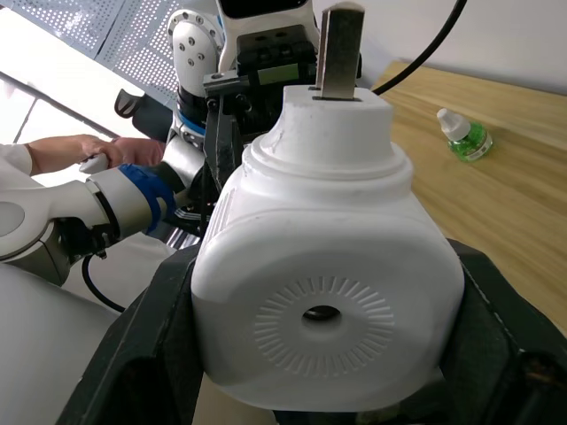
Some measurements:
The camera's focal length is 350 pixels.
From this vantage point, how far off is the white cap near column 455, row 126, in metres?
0.437 metres

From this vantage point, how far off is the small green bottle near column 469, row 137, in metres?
0.448 metres

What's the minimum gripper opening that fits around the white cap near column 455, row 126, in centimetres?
2.8 centimetres

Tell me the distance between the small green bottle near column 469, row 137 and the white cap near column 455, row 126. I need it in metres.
0.029 metres

